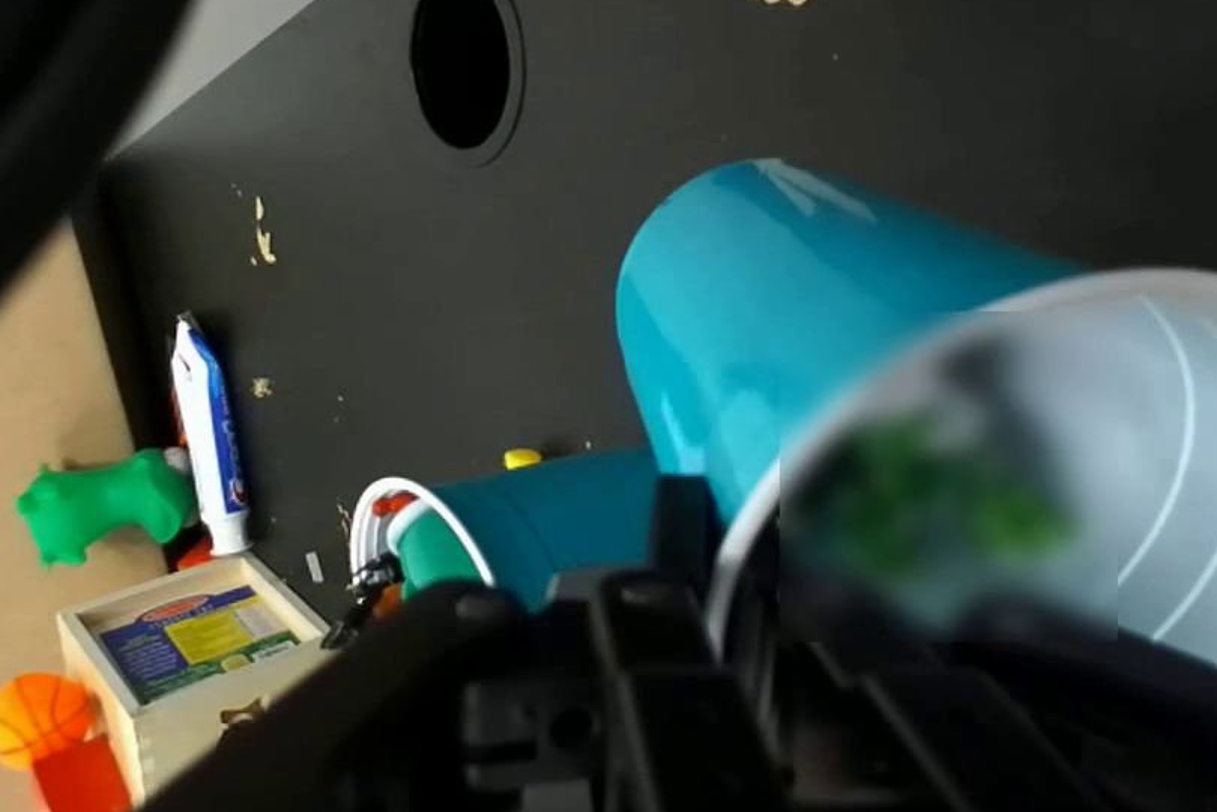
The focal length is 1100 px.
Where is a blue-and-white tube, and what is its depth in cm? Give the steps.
Position in the image: (211, 429)
Edge pixels: (184, 314), (235, 552)
Size in the image = √((235 − 184)² + (552 − 314)²) = 243 px
Real size ≈ 17.3 cm
Depth = focal length × real size ÷ size in the image = 1100 × 17.3 ÷ 243 = 78.3 cm
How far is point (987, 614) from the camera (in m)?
0.12
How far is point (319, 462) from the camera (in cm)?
67.2
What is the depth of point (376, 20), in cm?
50.6
